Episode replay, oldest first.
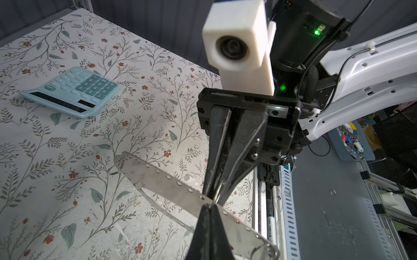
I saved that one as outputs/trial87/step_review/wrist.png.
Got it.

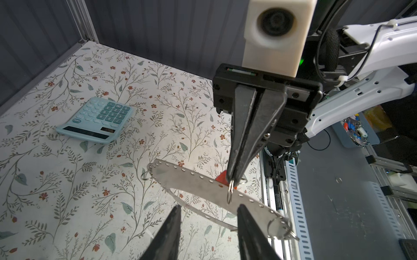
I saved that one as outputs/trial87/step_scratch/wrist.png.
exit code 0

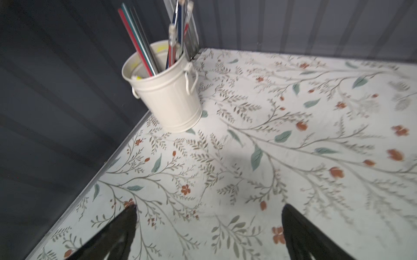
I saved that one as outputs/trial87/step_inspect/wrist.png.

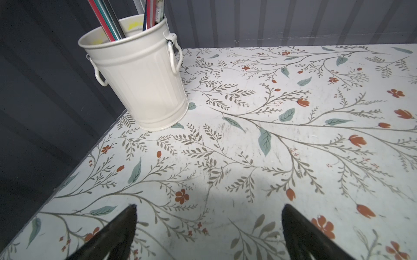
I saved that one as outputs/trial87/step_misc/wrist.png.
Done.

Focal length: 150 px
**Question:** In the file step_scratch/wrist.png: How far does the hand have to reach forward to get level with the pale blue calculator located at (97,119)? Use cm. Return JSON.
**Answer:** {"result_cm": 30.5}

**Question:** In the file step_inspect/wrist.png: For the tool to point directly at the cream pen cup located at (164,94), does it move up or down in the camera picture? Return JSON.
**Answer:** {"result": "up"}

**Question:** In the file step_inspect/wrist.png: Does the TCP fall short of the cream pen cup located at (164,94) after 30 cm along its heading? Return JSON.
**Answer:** {"result": false}

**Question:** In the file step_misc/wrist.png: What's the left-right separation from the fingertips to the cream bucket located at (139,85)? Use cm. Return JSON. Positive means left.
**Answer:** {"left_cm": 7.8}

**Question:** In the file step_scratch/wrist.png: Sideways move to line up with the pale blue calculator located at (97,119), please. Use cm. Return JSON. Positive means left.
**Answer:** {"left_cm": 29.4}

